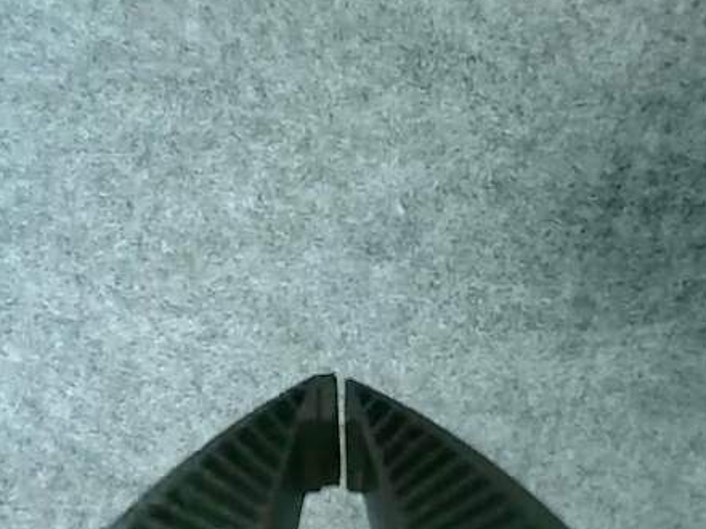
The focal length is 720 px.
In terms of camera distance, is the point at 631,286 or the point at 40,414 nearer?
the point at 631,286

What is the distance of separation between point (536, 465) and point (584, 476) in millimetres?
14

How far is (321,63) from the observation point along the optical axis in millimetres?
220

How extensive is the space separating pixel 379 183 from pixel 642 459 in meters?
0.111

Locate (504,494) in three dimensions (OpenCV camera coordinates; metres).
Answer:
(0.021, 0.031, 0.098)

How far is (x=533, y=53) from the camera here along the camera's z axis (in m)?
0.206

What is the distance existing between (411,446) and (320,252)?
117 mm

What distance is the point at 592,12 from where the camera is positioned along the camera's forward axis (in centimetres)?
20.2

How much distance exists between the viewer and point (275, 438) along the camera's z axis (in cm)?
11.8

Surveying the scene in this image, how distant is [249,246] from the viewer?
0.229m

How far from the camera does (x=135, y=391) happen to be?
241 millimetres

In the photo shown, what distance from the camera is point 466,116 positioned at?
21.2 centimetres

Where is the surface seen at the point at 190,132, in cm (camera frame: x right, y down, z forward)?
(-5.1, -4.2, 23.1)

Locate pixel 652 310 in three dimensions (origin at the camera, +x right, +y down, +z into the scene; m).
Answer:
(0.085, 0.013, 0.203)

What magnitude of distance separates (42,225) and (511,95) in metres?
0.156

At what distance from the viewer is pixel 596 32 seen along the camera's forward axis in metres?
0.202

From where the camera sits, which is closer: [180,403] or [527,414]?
[527,414]

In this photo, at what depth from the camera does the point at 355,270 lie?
8.73 inches

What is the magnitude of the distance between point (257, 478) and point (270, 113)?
143mm

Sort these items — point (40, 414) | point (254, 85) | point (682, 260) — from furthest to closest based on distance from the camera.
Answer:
point (40, 414) > point (254, 85) > point (682, 260)

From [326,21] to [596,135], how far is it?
8.6cm

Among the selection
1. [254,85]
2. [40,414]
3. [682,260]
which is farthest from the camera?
[40,414]

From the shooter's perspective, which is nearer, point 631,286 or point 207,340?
point 631,286
